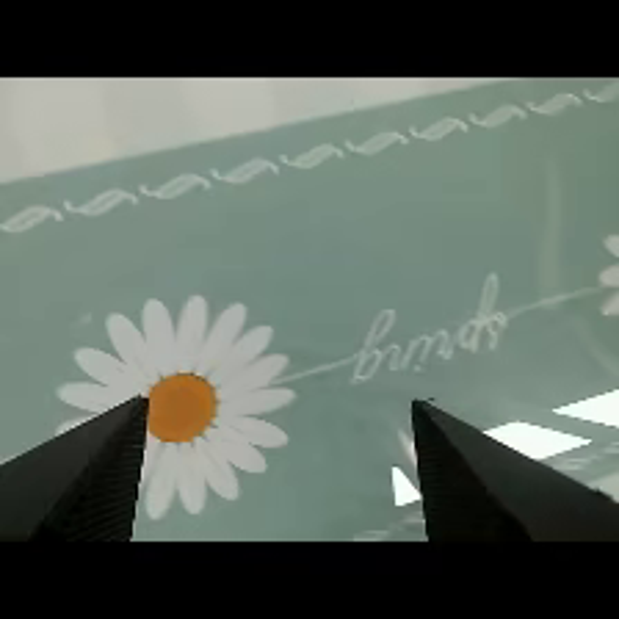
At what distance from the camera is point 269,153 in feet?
1.06

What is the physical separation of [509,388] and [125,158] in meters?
0.25

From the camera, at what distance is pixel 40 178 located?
0.30 meters

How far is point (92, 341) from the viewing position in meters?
0.32

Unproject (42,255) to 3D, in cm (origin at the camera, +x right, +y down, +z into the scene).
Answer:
(-11.2, -3.0, 30.4)

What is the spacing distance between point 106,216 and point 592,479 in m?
0.34

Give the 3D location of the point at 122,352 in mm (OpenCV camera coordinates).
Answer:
(-81, 16, 323)

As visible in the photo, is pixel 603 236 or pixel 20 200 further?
pixel 603 236

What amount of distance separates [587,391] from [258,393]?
0.692 feet

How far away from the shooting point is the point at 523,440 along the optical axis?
406 mm

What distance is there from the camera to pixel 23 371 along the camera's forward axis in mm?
311

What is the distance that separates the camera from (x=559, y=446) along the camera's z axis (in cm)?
41.4

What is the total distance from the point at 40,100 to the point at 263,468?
0.21 meters

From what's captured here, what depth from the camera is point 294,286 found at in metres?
0.34

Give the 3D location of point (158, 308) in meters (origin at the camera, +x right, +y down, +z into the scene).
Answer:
(-0.063, -0.006, 0.324)

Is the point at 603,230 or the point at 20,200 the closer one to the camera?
the point at 20,200

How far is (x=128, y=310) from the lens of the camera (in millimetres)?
320

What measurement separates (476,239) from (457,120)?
65mm

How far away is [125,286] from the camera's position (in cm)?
31.7

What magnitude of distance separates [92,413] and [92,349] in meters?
0.03
